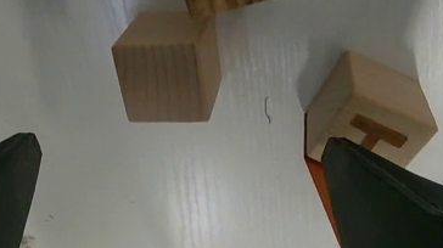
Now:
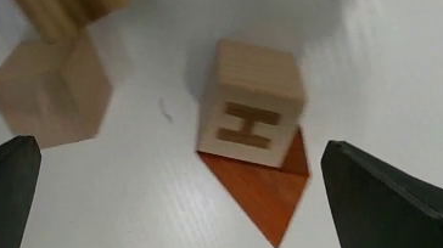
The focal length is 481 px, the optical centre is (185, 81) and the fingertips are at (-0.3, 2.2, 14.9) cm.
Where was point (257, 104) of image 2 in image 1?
[386, 122]
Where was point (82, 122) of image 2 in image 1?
[199, 103]
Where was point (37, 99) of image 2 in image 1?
[159, 70]
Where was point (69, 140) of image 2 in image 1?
[180, 119]
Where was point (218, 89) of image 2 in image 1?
[348, 99]
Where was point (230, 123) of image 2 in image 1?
[353, 135]
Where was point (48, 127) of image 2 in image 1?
[162, 101]
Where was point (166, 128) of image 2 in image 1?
[265, 127]
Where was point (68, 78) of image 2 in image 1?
[199, 55]
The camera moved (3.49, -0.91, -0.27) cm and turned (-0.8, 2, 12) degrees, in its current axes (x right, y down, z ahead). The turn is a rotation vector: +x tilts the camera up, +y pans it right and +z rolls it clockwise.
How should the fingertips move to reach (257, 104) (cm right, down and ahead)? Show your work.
Same point in image 1: (386, 122)
Lens distortion: small
Without the rotation = (386, 122) rotated by (0.8, -2, -12) degrees = (370, 74)
Parallax in x = 370 − 257 = 113 px
Pixels from centre = 370 − 185 = 185 px
Depth = (focal length × move right − pixels from centre × move ahead) ÷ parallax = (481 × 3.49 − 185 × (-0.27)) ÷ 113 = (1678.69 − (-49.95)) ÷ 113 = 1728.64 ÷ 113 = 15.3 cm
Right of the camera = (x − centre x) × depth ÷ focal length = (257 − 185) × 15.3 ÷ 481 = 2.3 cm
Down from the camera = (y − centre y) × depth ÷ focal length = (104 − 81) × 15.3 ÷ 481 = 0.7 cm
From the fingertips = (right, down, depth) − fingertips = (2.3, 0.7, 15.3) − (-0.3, 2.2, 14.9) = (2.6, -1.5, 0.4) cm
Would closing now pinch that exact spot? maybe
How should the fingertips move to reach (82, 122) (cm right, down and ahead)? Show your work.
Same point in image 1: (199, 103)
Lens distortion: small
Without the rotation = (199, 103) rotated by (0.8, -2, -12) degrees = (186, 95)
Parallax in x = 186 − 82 = 104 px
Pixels from centre = 186 − 185 = 1 px
Depth = (focal length × move right − pixels from centre × move ahead) ÷ parallax = (481 × 3.49 − 1 × (-0.27)) ÷ 104 = (1678.69 − (-0.27)) ÷ 104 = 1678.96 ÷ 104 = 16.1 cm
Right of the camera = (x − centre x) × depth ÷ focal length = (82 − 185) × 16.1 ÷ 481 = -3.4 cm
Down from the camera = (y − centre y) × depth ÷ focal length = (122 − 81) × 16.1 ÷ 481 = 1.4 cm
From the fingertips = (right, down, depth) − fingertips = (-3.4, 1.4, 16.1) − (-0.3, 2.2, 14.9) = (-3.1, -0.8, 1.2) cm
Would closing now pinch that exact spot? maybe
